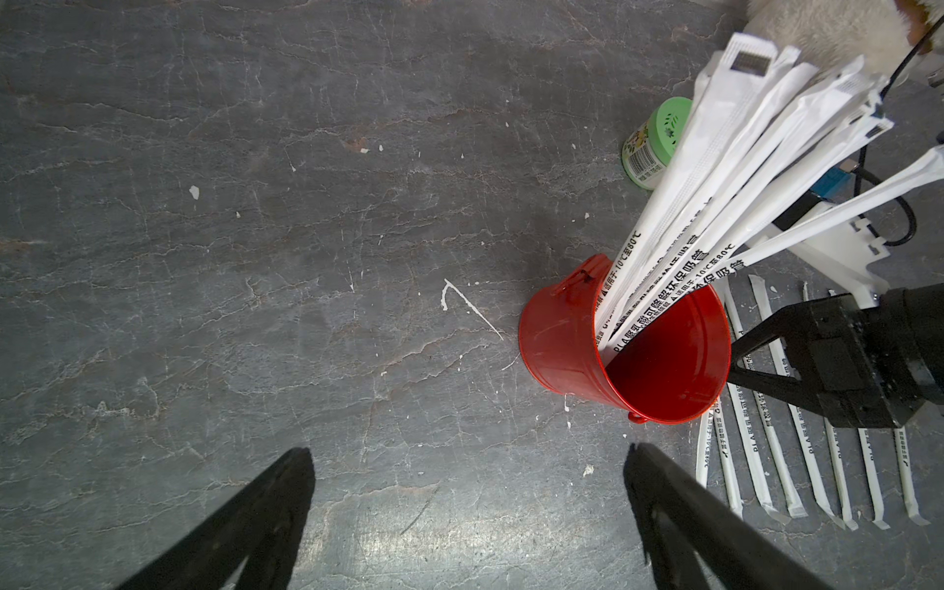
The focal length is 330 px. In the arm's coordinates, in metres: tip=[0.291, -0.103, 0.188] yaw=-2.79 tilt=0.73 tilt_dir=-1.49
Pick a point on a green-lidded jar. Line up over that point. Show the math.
Green-lidded jar: pixel (647, 148)
Going straight down, the gripper lands at: (420, 403)
Gap right in the image ≈ 0.201 m
Gap up in the image ≈ 0.213 m
Image right, in the arm's axes = (cos(yaw), sin(yaw)) = (cos(-2.79), sin(-2.79)) = (-0.939, -0.344)
Image up, in the arm's axes = (-sin(yaw), cos(yaw)) = (0.344, -0.939)
Move = gap right × image right + gap up × image up = 0.201 × (-0.939, -0.344) + 0.213 × (0.344, -0.939) = (-0.115, -0.269) m
Goal = tip + move = (0.291, -0.103) + (-0.115, -0.269) = (0.176, -0.372) m
Length of the move = √((-0.115)² + (-0.269)²) = 0.293 m
Lined up already (within 0.02 m)? 0.293 ≥ 0.02, so no
